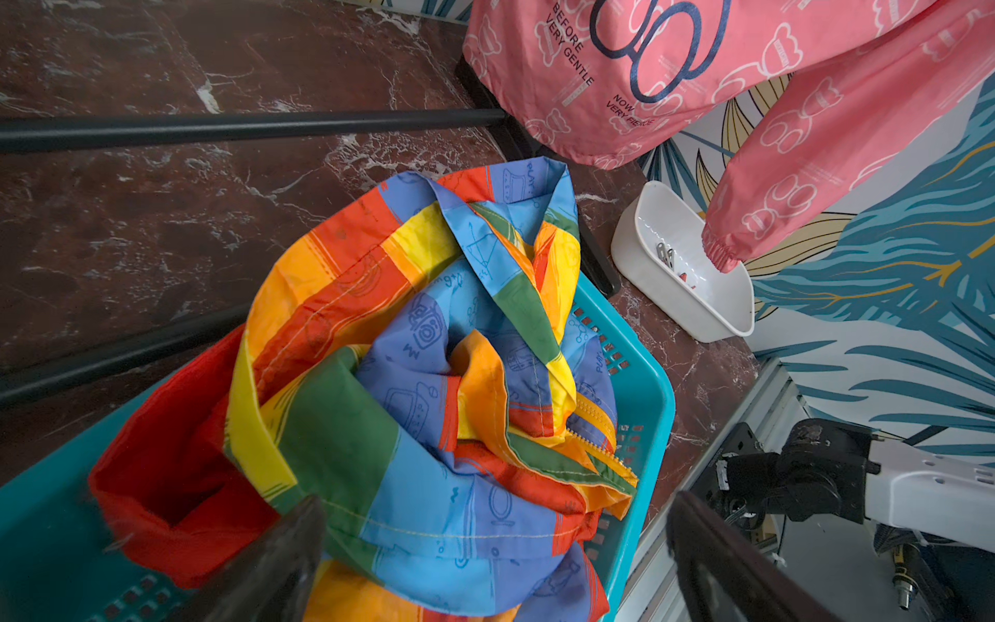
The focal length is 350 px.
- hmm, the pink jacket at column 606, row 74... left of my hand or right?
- Right
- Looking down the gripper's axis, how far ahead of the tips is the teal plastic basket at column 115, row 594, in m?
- 0.030 metres
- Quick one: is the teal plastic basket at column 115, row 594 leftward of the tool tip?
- Yes
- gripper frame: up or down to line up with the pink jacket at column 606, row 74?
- Up
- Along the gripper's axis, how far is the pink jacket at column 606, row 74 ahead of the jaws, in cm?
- 29.7 centimetres
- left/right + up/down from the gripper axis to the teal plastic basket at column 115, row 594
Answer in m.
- 0.186 metres left, 0.105 metres down
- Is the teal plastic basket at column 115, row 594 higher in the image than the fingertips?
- No
